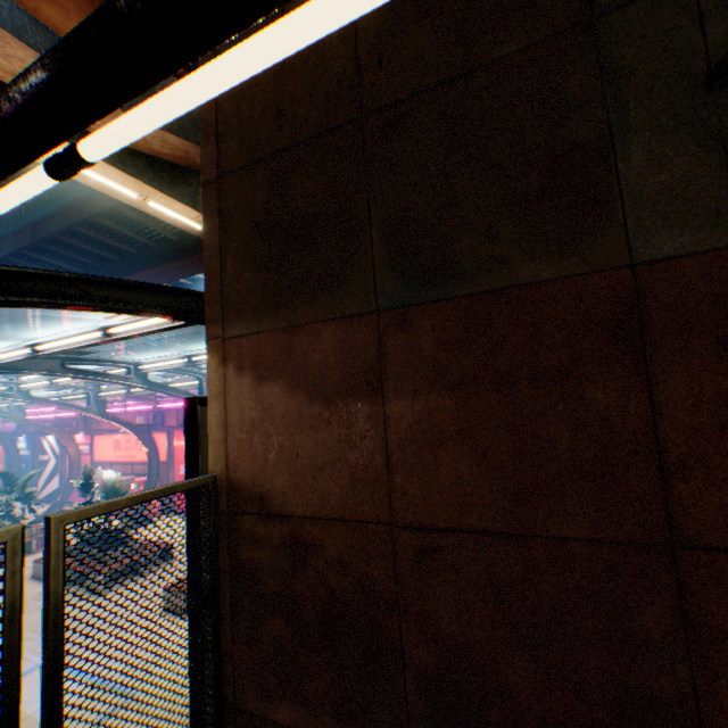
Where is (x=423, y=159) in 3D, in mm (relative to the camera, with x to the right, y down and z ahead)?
(421, -1438, 2564)

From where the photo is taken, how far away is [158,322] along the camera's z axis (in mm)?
5789

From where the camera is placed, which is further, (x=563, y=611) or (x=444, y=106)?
(x=444, y=106)

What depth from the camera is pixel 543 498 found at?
2117 mm

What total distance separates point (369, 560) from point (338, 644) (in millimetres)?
668

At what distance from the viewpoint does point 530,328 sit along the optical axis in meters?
2.21

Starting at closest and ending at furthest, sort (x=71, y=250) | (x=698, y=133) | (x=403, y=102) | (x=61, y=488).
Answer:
(x=698, y=133) → (x=403, y=102) → (x=71, y=250) → (x=61, y=488)

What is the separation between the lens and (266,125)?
10.5 feet

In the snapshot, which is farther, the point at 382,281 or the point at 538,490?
the point at 382,281

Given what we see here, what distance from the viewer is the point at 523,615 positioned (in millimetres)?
2119

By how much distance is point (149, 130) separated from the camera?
132 cm

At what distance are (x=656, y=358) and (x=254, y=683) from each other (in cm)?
364

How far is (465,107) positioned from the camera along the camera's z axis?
2.46 meters

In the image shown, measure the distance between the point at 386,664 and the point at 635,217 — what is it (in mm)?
3166

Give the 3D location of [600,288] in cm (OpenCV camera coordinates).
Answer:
(134, -43, 207)

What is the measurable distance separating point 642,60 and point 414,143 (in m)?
1.33

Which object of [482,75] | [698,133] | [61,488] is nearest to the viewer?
[698,133]

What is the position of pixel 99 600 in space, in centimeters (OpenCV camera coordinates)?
(-799, 713, 1099)

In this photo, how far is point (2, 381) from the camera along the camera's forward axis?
1395 centimetres

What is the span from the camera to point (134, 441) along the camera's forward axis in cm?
2142

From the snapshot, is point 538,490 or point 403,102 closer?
point 538,490

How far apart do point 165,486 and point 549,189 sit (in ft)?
10.7

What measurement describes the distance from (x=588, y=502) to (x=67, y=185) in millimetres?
25862
